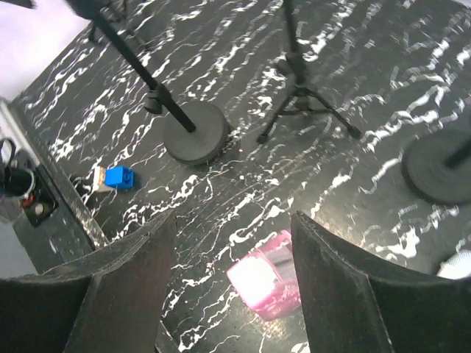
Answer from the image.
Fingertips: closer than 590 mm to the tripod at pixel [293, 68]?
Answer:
yes
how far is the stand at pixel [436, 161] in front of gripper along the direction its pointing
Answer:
19.3 cm
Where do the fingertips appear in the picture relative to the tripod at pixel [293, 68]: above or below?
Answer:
below
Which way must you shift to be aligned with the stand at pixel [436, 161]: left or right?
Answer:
right
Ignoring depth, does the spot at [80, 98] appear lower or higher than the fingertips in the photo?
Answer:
higher
